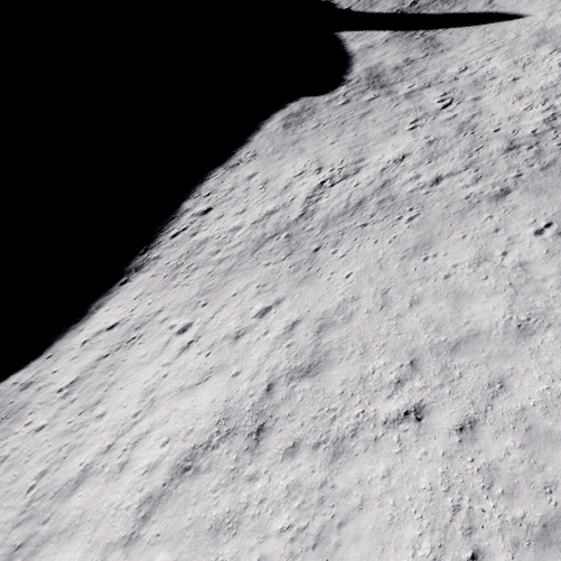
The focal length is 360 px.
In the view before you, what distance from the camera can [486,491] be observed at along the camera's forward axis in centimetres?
758

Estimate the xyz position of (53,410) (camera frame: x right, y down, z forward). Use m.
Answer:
(-8.50, 4.80, 13.33)

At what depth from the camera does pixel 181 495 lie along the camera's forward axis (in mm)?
9589

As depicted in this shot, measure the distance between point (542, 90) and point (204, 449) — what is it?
24.4m

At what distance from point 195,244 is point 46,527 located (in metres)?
12.4

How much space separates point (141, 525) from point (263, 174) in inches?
710

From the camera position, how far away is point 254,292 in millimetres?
14529

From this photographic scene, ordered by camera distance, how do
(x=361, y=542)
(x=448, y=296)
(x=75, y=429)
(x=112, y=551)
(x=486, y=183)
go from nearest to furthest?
1. (x=361, y=542)
2. (x=112, y=551)
3. (x=448, y=296)
4. (x=75, y=429)
5. (x=486, y=183)

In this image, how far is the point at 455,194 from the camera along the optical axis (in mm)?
14840

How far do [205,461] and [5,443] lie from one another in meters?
8.31

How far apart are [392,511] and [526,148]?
51.3 ft

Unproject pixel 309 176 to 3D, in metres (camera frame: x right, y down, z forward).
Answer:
(1.60, -5.92, 19.90)

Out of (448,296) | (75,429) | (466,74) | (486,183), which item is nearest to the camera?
(448,296)

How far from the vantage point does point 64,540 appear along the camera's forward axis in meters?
9.73

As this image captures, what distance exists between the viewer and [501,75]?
904 inches

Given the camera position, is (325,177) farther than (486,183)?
Yes

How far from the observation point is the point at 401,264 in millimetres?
12867

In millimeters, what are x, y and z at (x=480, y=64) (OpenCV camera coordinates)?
(14378, -15629, 25493)

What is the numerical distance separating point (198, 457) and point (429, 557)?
589 cm

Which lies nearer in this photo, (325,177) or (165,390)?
(165,390)

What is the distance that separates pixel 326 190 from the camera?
18.2 metres

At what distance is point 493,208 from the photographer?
44.3ft

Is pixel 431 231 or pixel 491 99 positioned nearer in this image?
pixel 431 231
